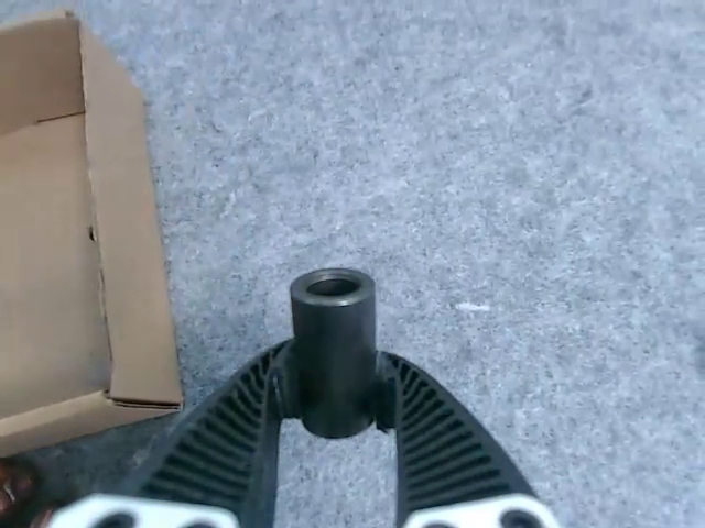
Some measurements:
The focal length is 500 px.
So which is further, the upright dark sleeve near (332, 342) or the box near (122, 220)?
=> the box
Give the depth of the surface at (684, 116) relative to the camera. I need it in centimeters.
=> ~21.0 centimetres
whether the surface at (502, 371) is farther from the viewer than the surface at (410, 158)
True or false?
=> false
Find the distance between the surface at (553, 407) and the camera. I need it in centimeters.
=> ~18.0 centimetres
